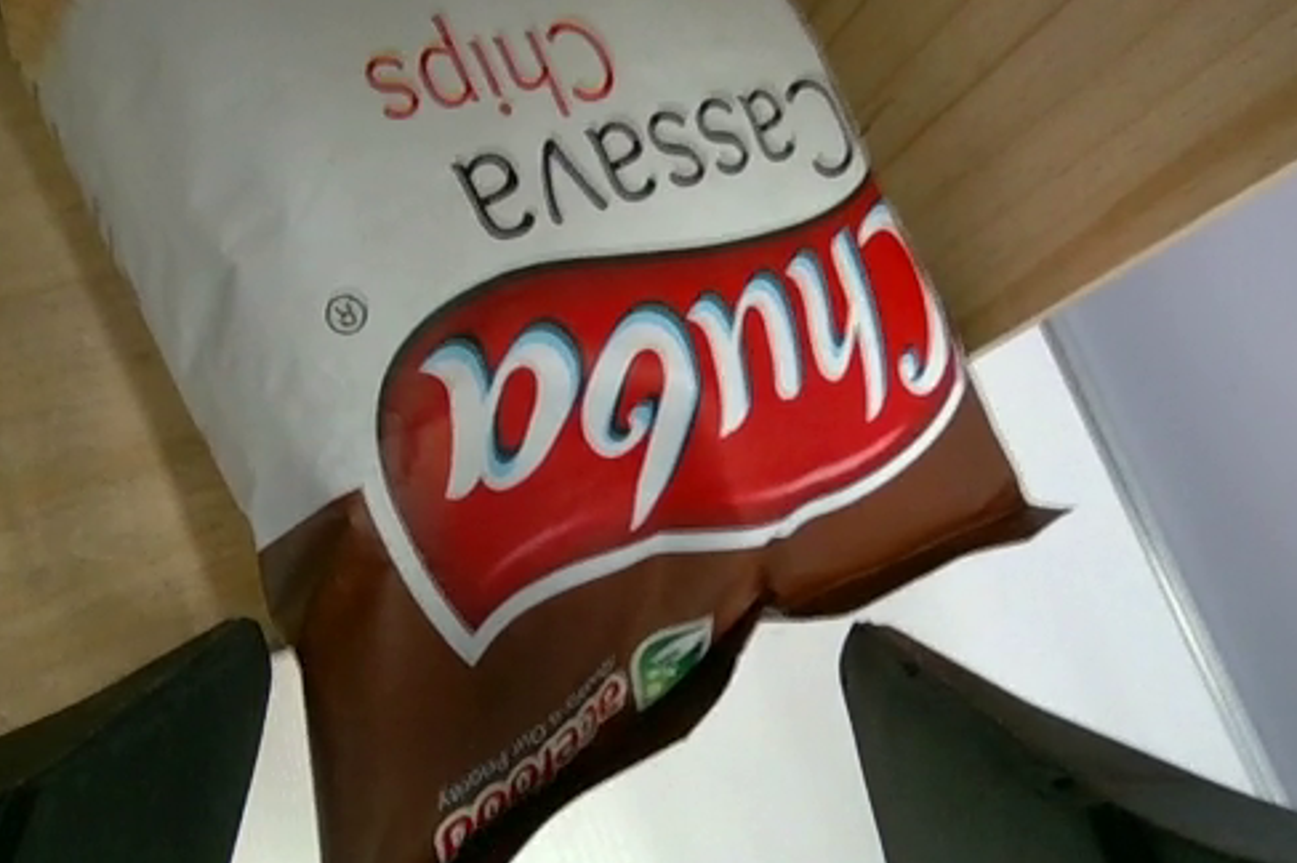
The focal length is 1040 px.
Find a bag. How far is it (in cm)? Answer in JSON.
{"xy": [539, 304], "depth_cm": 14.4}
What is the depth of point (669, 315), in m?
0.15
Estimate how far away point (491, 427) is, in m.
0.14
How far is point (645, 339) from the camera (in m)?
0.15
